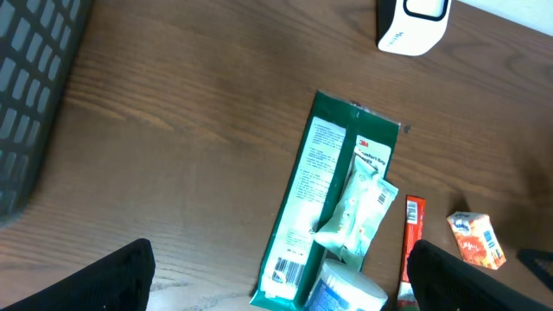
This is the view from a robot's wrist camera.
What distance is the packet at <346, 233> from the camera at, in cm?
35.2 centimeters
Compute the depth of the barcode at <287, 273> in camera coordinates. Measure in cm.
35.9 centimeters
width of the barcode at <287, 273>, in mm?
35 millimeters
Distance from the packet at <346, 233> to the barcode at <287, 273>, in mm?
92 millimeters
